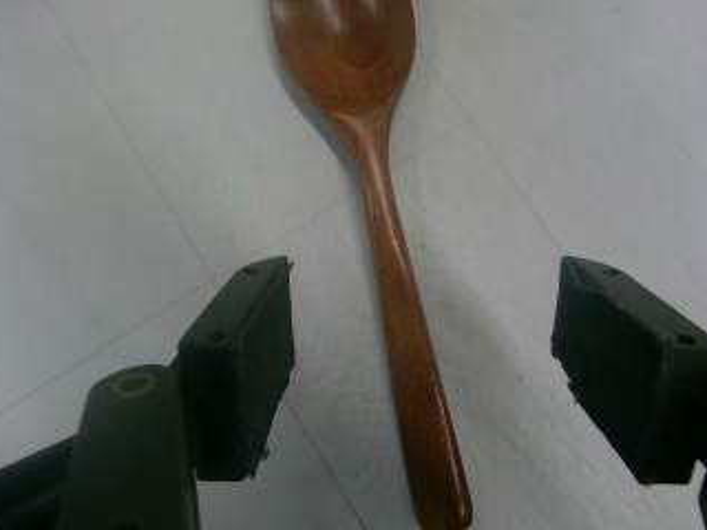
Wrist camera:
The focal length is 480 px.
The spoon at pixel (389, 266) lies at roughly 139 millimeters from the camera.
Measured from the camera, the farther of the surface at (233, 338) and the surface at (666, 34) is the surface at (666, 34).
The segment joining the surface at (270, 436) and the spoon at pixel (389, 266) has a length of 61 millimeters.
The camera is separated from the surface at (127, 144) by 152 millimeters.
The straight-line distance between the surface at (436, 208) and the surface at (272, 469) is 91 millimeters.
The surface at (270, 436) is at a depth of 142 millimeters.
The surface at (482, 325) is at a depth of 141 millimeters.
